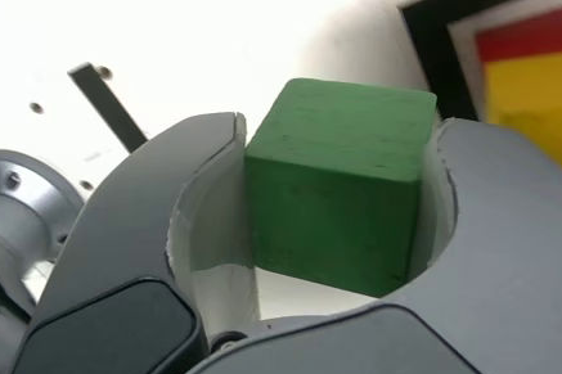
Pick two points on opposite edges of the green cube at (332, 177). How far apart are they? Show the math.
True size ≈ 5.1 cm
Edges: (314, 281), (349, 84)
Size in pixels = √((349 − 314)² + (281 − 84)²) = 200 px
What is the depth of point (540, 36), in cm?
20.9
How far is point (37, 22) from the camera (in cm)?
28.9
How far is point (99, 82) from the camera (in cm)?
30.5
